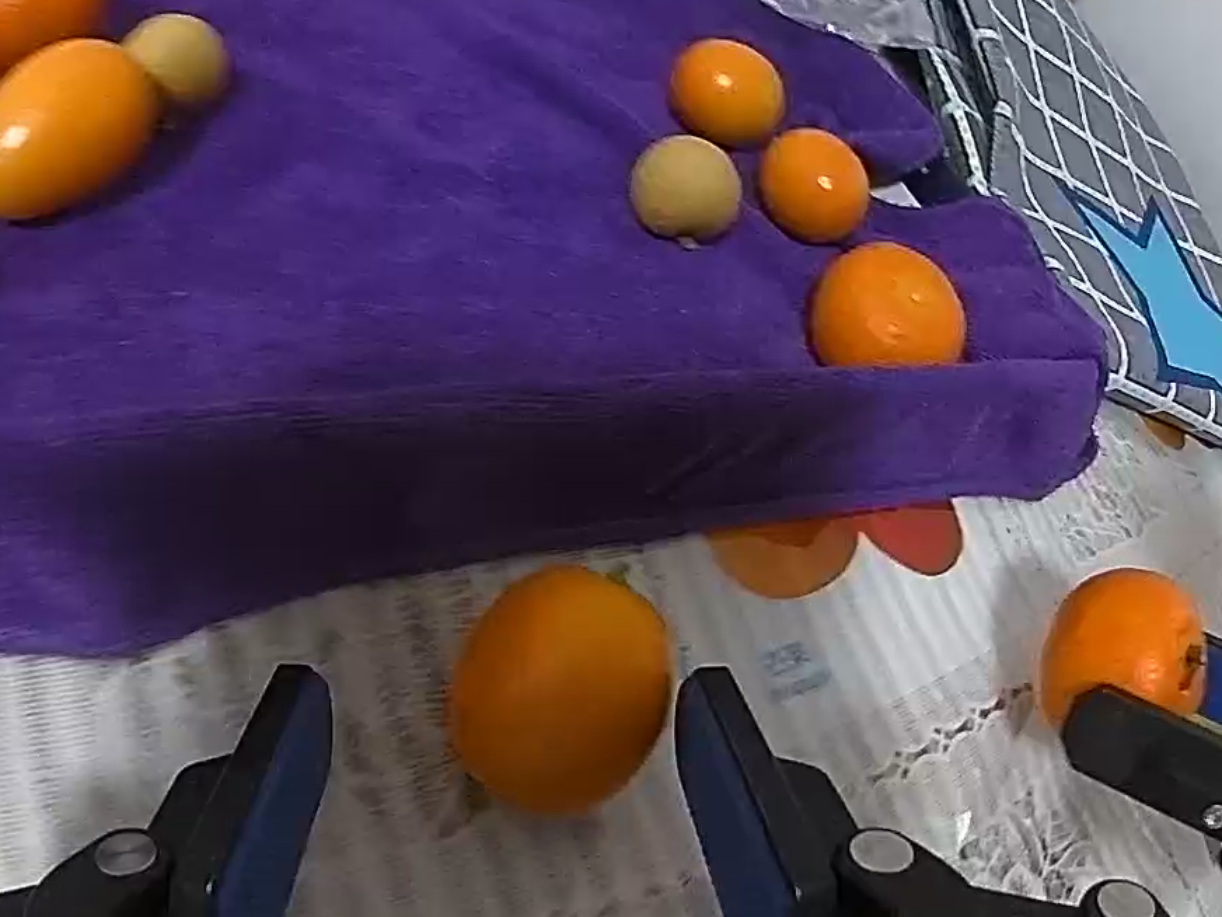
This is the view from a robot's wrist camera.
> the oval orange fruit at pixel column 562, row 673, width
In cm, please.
My estimate is 3.0 cm.
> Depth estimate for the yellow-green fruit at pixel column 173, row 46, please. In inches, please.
6.3 in.
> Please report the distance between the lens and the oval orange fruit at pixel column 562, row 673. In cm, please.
Maybe 11.1 cm.
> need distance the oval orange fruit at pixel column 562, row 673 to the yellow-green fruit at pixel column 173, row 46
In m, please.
Best guess: 0.151 m.
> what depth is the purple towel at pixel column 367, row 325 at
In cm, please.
16.2 cm, roughly.
